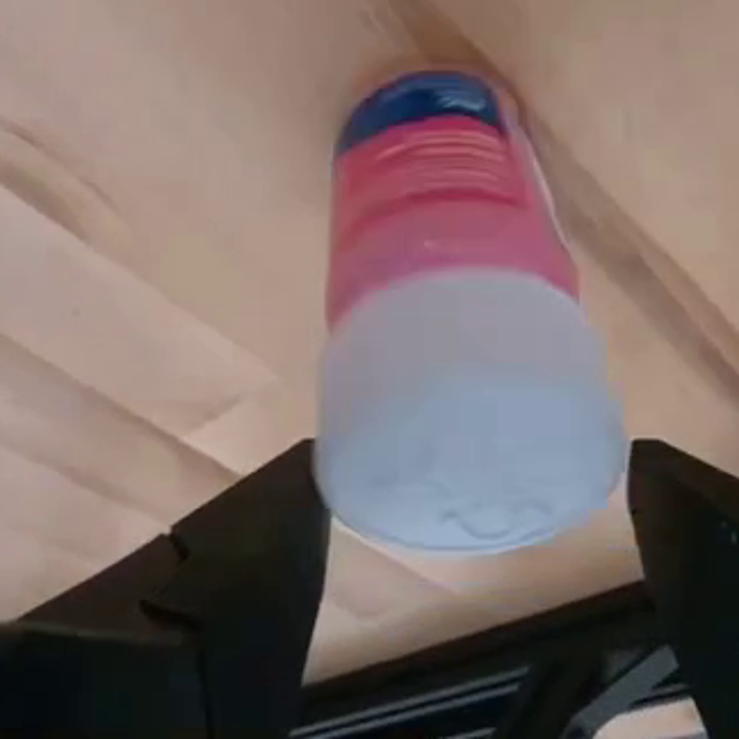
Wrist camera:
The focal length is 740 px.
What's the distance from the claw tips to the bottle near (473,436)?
The bottle near (473,436) is 2.6 cm away.

